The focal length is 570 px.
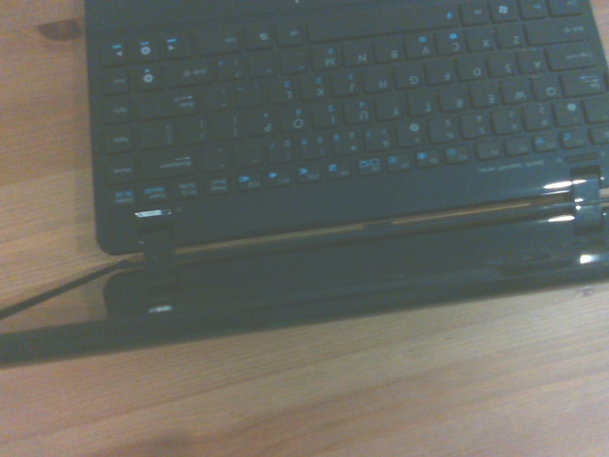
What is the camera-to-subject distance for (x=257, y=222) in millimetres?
321

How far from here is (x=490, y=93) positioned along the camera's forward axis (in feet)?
1.121

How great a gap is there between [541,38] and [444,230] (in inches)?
5.25

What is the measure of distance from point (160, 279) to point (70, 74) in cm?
13.4

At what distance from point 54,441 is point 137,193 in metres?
0.138

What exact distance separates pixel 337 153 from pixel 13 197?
0.184 meters

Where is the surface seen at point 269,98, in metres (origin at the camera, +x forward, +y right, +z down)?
(0.333, -0.018, -0.079)

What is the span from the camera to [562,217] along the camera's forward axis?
1.099 feet

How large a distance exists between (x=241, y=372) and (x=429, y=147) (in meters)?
0.167

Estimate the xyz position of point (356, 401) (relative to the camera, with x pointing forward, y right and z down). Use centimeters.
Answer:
(31.7, 3.0, 9.1)

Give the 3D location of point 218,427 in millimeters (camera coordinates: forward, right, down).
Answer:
(311, -45, 103)

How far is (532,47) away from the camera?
1.144 ft

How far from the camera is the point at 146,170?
0.322 metres

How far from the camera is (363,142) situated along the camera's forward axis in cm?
33.2

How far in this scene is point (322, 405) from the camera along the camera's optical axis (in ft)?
1.035

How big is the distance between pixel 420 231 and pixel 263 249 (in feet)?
0.296

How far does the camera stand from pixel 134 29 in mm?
336

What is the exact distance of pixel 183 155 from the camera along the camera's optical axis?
1.065ft
